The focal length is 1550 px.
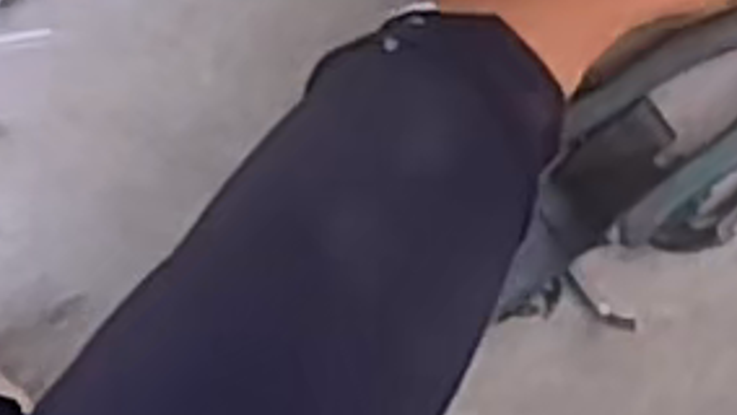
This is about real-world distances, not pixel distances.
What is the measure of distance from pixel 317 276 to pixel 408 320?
2.5 centimetres

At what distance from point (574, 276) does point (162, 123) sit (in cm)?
17.8

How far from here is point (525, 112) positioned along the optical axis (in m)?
0.403

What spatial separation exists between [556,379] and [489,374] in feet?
0.091

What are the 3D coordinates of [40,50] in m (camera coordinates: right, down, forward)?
(-0.130, -0.062, 0.607)

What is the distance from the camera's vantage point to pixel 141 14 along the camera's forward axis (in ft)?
1.982

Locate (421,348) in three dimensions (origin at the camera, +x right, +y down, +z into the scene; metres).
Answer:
(0.012, 0.032, 0.350)

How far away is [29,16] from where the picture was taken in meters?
0.606

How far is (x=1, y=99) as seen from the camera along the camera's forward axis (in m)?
0.613

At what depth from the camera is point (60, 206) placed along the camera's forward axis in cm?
62.0

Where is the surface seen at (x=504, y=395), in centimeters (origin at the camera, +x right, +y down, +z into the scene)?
(5.6, 7.7, 64.7)

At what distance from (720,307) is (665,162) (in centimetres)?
7.8

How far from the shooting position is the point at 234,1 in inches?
23.85

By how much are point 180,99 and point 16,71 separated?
0.219 feet

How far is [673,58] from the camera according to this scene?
59.9cm

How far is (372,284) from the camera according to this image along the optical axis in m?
0.336

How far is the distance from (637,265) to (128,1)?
23.3cm

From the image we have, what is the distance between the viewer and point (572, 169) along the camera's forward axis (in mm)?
619
